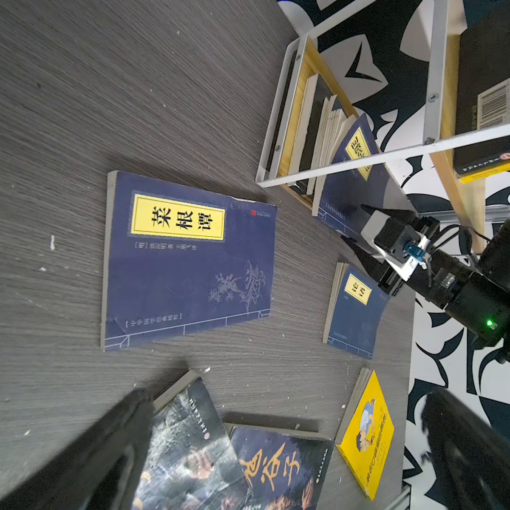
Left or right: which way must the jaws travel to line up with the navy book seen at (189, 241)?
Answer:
left
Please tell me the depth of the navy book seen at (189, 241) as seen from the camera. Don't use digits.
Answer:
twenty-seven centimetres
